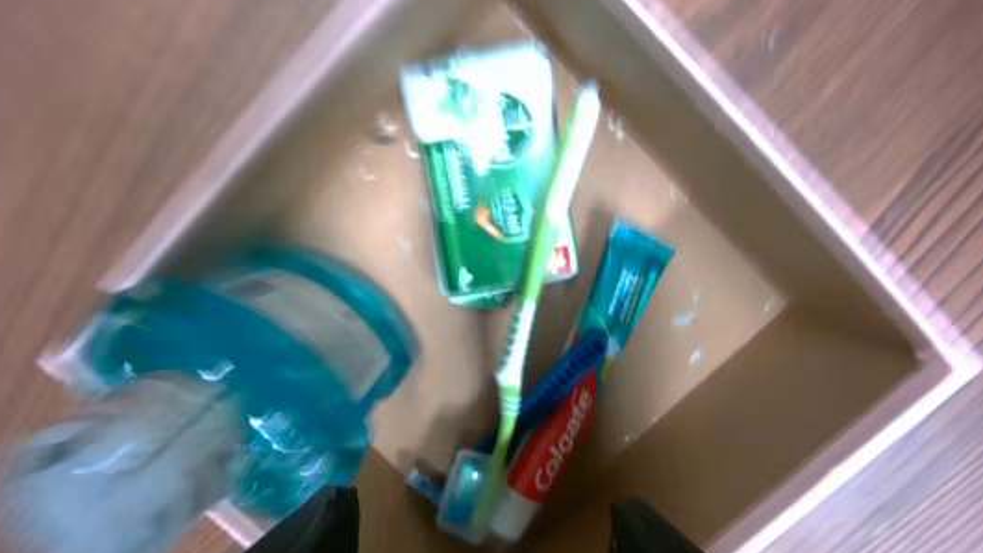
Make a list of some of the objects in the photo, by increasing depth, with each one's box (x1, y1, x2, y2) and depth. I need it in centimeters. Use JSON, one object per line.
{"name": "blue plastic bottle", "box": [81, 246, 418, 518], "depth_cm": 17.3}
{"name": "green card pack", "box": [402, 41, 578, 307], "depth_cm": 22.6}
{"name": "green toothbrush", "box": [474, 81, 602, 533], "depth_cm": 24.7}
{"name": "red Colgate toothpaste tube", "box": [491, 222, 674, 542], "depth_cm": 25.2}

